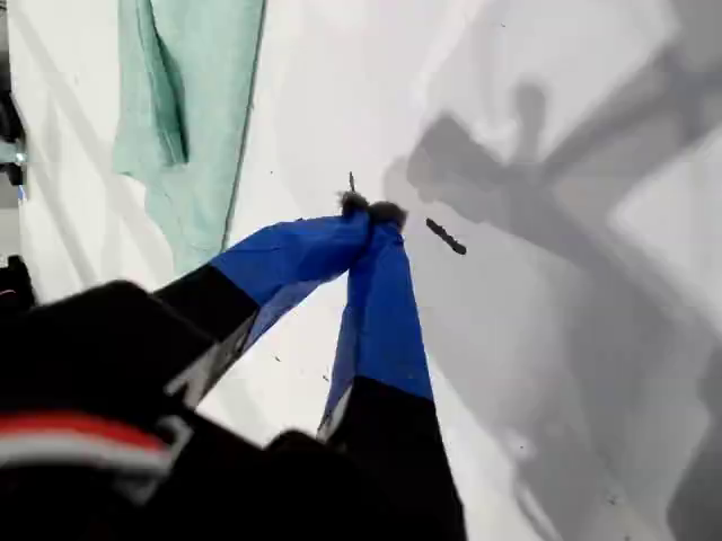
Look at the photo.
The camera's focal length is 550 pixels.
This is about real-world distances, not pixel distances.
Length of the straight line joining the spot at pixel (519,149) and the spot at pixel (672,371)? 6.5 cm
Camera-to-spot at pixel (672,371) range? 12.8 cm
Find the distance between the spot at pixel (538,96) and the spot at pixel (183,67). 17.1 cm
Hey, which is nearer the camera, the spot at pixel (562,291) or the spot at pixel (327,83)? the spot at pixel (562,291)
The spot at pixel (183,67) or the spot at pixel (604,309): which one is nearer the camera? the spot at pixel (604,309)
